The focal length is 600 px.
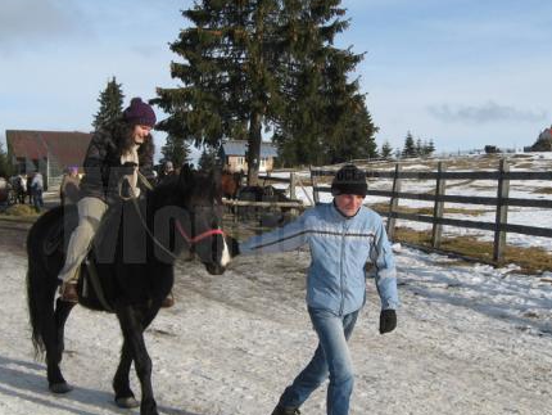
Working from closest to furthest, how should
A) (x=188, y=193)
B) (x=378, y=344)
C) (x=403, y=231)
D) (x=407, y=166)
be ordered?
(x=188, y=193)
(x=378, y=344)
(x=403, y=231)
(x=407, y=166)

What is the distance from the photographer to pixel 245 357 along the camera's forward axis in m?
6.01

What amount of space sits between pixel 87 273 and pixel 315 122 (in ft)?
73.0

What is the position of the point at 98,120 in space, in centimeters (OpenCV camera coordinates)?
(-2208, -1084, 7322)

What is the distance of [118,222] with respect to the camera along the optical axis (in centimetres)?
456

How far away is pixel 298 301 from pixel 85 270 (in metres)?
4.59

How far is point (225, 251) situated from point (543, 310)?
5976mm

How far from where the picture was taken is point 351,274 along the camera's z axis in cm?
391

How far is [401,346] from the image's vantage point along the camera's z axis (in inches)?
260

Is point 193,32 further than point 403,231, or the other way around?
point 193,32

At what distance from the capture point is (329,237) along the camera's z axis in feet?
13.0

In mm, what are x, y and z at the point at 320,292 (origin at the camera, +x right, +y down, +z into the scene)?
(284, 548, 3872)

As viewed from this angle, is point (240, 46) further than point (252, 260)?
Yes

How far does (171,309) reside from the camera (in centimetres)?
814

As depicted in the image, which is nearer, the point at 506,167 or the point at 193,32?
the point at 506,167

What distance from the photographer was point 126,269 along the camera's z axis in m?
4.41

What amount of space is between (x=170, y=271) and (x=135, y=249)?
1.00 ft

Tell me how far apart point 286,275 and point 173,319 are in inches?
144

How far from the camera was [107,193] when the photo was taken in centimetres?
488

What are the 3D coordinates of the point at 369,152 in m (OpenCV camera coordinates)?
(12.30, -7.32, 80.31)

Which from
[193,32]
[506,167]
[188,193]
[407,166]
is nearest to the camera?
[188,193]

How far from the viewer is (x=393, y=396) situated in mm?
5049

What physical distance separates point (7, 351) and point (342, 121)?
2174 centimetres
